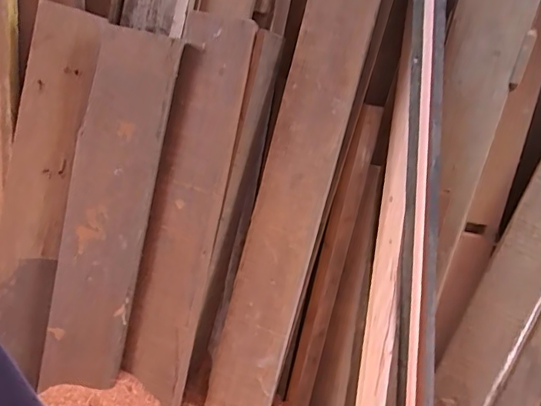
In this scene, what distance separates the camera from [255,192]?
0.838 meters

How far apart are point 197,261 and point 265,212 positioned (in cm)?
13.9

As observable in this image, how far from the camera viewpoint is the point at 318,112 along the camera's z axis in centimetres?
75.5

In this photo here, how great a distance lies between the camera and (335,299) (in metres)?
0.864

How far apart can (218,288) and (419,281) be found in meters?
0.348

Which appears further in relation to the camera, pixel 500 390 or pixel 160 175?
pixel 500 390

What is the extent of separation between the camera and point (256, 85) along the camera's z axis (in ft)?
2.539

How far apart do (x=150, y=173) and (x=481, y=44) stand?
22.29 inches

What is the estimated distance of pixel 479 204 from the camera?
2.887 ft

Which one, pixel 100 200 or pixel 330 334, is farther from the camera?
pixel 330 334

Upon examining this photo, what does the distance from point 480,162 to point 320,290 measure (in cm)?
35.3

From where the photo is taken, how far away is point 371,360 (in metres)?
0.814

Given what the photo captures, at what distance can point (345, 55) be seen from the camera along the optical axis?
731mm

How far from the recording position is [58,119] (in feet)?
2.512

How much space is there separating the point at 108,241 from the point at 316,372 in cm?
45.1

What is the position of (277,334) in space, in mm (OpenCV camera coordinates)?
(11, 222, 807)

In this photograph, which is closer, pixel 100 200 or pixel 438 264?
pixel 100 200

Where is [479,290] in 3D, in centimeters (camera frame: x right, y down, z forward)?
(38.0, 15.9, 87.7)

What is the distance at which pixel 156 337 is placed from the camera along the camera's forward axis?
82.7 cm

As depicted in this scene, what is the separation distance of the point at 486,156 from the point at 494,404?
46.4cm

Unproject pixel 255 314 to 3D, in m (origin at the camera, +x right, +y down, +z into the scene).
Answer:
(-0.027, 0.191, 0.820)
